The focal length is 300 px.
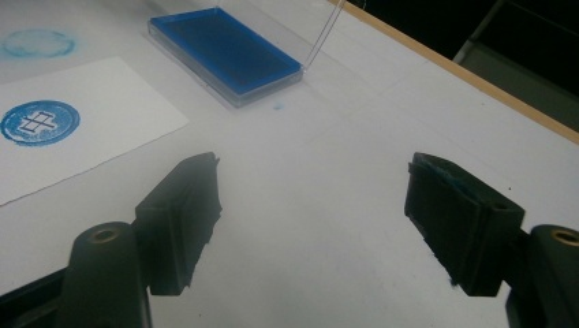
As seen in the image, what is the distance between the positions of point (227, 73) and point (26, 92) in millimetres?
146

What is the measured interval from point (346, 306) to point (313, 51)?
280 millimetres

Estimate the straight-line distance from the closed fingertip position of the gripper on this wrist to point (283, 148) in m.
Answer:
0.126

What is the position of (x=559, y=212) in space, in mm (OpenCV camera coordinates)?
(243, 44, 265)

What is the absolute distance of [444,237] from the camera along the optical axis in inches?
3.16

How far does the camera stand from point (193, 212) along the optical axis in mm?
76

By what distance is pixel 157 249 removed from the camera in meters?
0.067

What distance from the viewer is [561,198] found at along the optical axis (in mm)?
278

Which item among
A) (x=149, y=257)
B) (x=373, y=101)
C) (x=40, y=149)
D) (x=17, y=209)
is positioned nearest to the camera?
(x=149, y=257)

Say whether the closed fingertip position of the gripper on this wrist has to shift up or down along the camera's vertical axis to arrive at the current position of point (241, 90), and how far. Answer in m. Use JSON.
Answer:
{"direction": "up", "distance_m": 0.067}

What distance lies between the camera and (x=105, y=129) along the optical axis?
0.208 metres

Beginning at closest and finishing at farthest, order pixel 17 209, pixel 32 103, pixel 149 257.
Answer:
pixel 149 257 → pixel 17 209 → pixel 32 103

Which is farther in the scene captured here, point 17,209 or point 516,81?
point 516,81

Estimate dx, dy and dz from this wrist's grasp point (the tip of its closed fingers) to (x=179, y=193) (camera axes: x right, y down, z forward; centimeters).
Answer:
(-3.6, 0.1, -4.0)

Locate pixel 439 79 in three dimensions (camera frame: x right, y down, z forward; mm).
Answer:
(195, -109, 384)

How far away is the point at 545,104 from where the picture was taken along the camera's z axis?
140.1cm

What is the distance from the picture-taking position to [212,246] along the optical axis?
17.1cm

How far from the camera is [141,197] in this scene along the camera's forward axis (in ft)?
0.593

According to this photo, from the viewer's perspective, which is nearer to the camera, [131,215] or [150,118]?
[131,215]

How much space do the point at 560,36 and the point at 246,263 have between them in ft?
5.684

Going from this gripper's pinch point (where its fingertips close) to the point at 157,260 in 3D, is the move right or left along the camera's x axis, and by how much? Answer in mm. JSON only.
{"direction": "left", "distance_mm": 39}

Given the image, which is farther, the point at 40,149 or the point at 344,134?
the point at 344,134

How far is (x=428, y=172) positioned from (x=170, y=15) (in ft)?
1.013

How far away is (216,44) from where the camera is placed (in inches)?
11.32

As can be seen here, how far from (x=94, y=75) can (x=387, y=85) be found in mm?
291

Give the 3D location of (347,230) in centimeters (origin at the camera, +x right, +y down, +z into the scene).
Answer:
(3.9, 4.5, 20.0)

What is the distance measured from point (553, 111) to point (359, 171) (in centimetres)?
168.1
